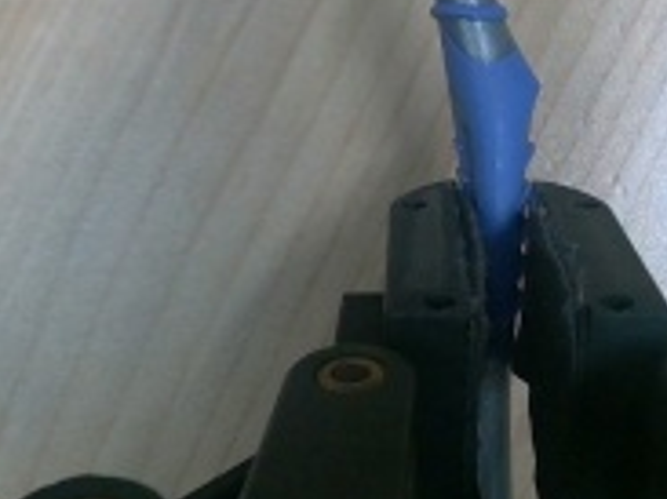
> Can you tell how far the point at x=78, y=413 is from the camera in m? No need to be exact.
Roughly 0.14 metres.
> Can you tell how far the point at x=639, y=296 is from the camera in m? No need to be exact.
Roughly 0.08 metres.
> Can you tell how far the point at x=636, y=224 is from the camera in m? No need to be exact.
Roughly 0.12 metres.
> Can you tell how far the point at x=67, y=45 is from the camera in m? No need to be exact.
Roughly 0.13 metres.
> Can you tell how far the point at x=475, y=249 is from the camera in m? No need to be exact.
Roughly 0.09 metres.
